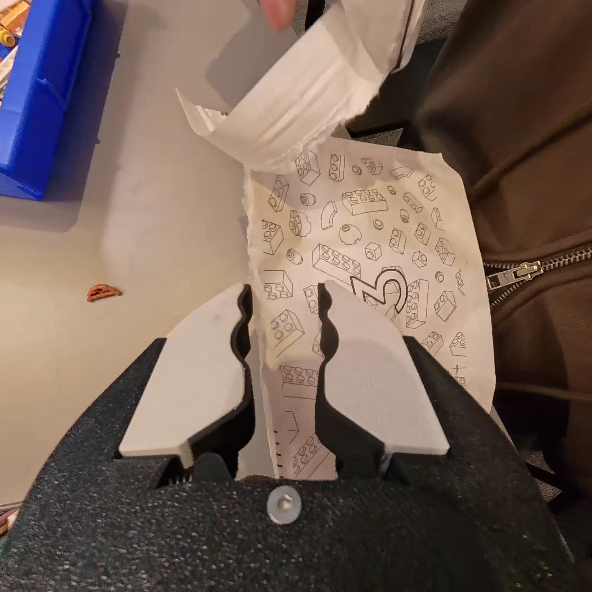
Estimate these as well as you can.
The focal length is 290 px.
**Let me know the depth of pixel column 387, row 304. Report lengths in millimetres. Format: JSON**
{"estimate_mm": 169}

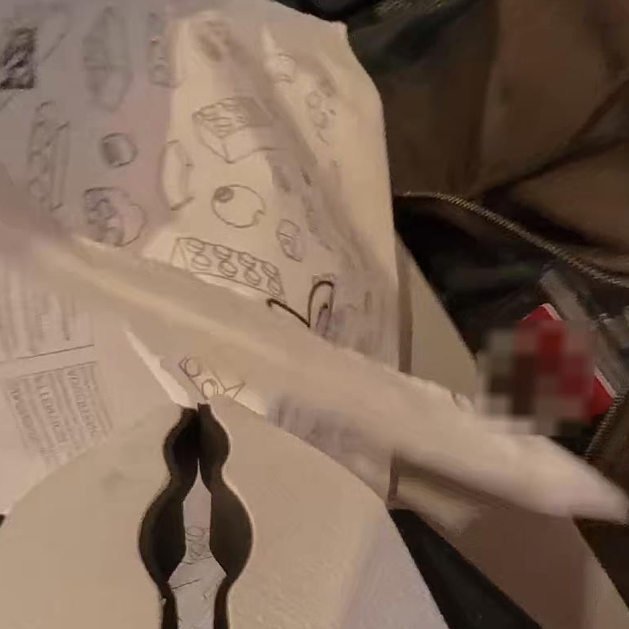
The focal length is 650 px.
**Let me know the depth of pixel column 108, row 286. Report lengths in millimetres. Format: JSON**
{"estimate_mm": 137}

